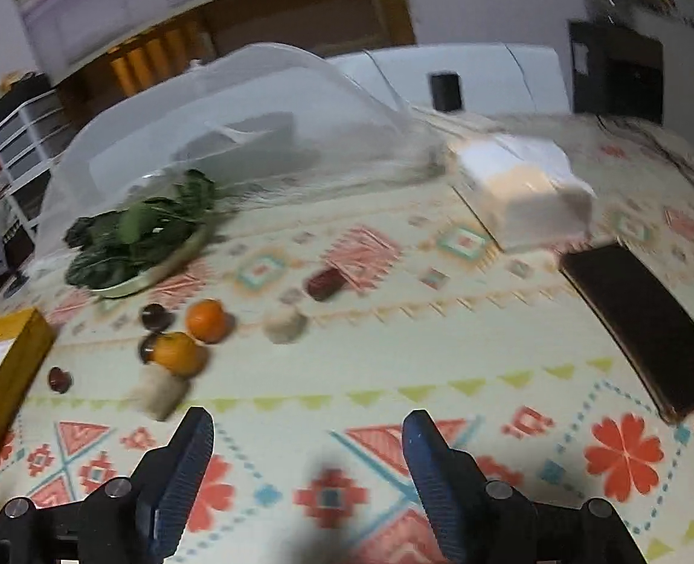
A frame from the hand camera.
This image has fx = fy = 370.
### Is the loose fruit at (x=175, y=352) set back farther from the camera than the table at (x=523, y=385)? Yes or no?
yes

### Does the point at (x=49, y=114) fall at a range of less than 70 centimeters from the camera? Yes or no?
no

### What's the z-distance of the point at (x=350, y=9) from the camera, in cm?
About 115.6 centimeters.

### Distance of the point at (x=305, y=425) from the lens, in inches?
That's 7.8 inches.

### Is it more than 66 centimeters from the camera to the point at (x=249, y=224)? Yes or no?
no

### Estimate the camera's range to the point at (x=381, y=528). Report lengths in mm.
Looks like 146 millimeters.

